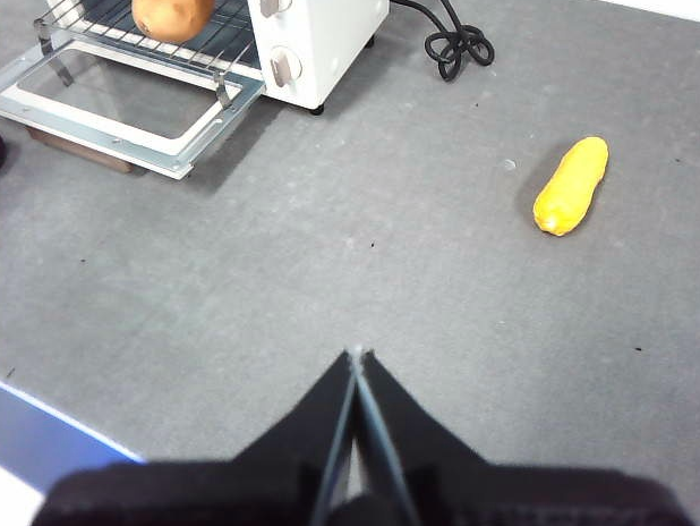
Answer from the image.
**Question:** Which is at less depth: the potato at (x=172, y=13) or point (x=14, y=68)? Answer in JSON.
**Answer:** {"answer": "potato at (x=172, y=13)"}

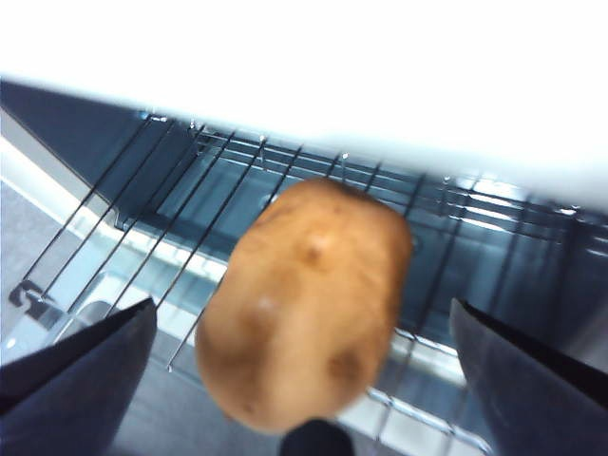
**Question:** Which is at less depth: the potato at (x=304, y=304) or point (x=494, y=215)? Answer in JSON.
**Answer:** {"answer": "potato at (x=304, y=304)"}

